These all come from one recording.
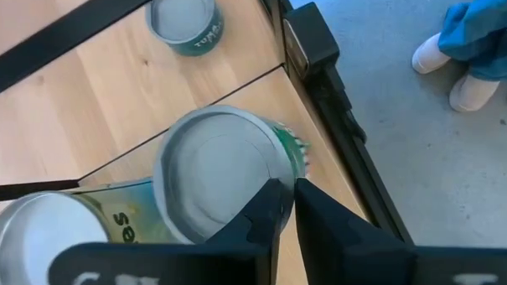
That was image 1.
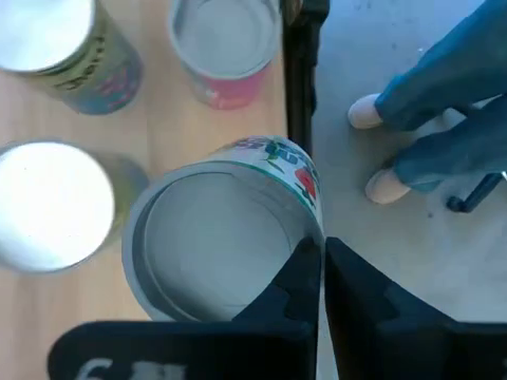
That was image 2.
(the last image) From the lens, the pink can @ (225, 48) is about 0.204 m away.
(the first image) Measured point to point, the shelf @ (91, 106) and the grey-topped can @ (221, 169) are 0.236 m apart.
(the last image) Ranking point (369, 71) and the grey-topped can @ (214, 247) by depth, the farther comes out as point (369, 71).
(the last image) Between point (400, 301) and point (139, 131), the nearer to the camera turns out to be point (400, 301).
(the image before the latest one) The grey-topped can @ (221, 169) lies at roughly 0.118 m from the camera.
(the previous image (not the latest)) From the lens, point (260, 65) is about 0.263 m away.
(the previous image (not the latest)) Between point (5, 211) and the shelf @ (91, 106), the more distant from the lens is the shelf @ (91, 106).
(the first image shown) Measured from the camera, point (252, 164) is 0.115 m away.
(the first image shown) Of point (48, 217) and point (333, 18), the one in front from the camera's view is point (48, 217).
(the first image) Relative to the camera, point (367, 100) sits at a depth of 1.067 m.
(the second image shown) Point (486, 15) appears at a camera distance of 0.573 m.
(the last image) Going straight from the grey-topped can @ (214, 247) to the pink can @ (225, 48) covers 0.134 m.
